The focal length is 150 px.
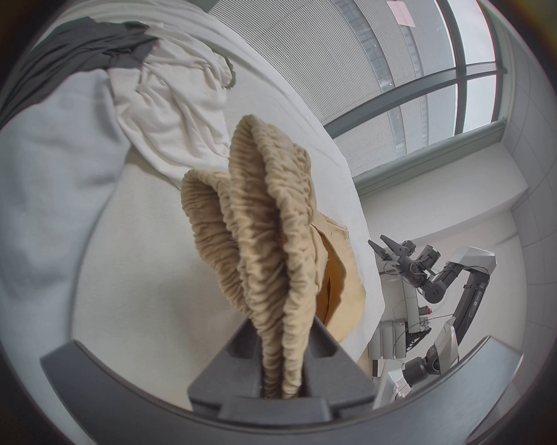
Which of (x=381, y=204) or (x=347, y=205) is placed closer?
(x=347, y=205)

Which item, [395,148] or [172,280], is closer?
[172,280]

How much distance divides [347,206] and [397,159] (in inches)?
54.54

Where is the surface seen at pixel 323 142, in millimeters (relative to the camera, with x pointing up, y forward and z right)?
(422, 718, 243)

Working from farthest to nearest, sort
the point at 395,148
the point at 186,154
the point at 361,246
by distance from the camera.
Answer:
1. the point at 395,148
2. the point at 361,246
3. the point at 186,154

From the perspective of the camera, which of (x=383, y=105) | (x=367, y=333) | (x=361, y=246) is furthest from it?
(x=383, y=105)

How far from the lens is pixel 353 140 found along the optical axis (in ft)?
4.056

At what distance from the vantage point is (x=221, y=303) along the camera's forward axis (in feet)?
0.391

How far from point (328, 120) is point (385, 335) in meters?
2.713

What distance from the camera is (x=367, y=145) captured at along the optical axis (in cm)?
126.6

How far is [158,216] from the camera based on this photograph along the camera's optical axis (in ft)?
0.333

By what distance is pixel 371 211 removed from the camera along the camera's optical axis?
1762mm

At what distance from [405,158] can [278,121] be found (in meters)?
1.730

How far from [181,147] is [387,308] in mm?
2856

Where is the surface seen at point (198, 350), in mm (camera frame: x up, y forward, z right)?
(-101, 86, -62)

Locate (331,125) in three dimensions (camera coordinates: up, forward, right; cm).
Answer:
(89.4, 119.0, 49.3)

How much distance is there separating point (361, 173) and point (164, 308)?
1.969 metres

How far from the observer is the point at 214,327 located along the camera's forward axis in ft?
0.343

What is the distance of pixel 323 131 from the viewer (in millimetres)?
876

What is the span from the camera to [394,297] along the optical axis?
5.896ft

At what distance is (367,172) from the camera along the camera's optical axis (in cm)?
154.1

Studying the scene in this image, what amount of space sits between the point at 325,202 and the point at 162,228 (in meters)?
0.374

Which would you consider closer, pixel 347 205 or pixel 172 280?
pixel 172 280
